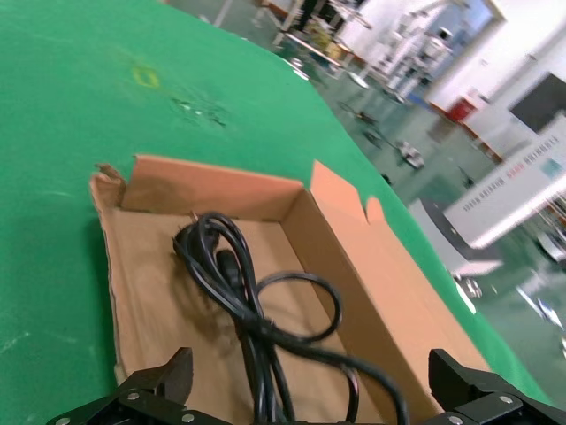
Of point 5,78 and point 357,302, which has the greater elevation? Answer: point 357,302
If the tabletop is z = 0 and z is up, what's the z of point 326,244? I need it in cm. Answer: 3.7 centimeters
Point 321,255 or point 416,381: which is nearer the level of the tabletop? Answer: point 321,255
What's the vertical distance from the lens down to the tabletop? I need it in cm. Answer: 22.5 centimeters
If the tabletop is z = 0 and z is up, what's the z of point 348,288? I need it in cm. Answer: 3.5 centimeters
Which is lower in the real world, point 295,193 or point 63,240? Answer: point 63,240
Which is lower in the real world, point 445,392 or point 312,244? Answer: point 312,244
